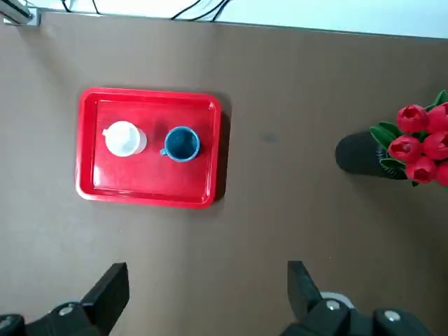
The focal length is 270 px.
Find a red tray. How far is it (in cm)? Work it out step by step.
Pixel: (147, 178)
Endpoints: (77, 142), (217, 152)
Span in the image = √((217 − 77)² + (152 − 142)²) = 140 px
Actual span ≈ 33.1 cm
Distance = focal length × actual span ÷ span in the image = 270 × 33.1 ÷ 140 = 63.8 cm
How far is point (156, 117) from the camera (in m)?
0.653
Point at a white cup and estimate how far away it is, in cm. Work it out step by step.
Pixel: (127, 140)
Endpoints: (106, 144), (143, 132)
Span in the image = √((143 − 106)² + (144 − 132)²) = 39 px
Actual span ≈ 8.4 cm
Distance = focal length × actual span ÷ span in the image = 270 × 8.4 ÷ 39 = 58.2 cm
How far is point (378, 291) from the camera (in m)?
0.653
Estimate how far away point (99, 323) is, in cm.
10.8
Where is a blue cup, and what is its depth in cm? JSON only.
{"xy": [183, 143], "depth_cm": 64.9}
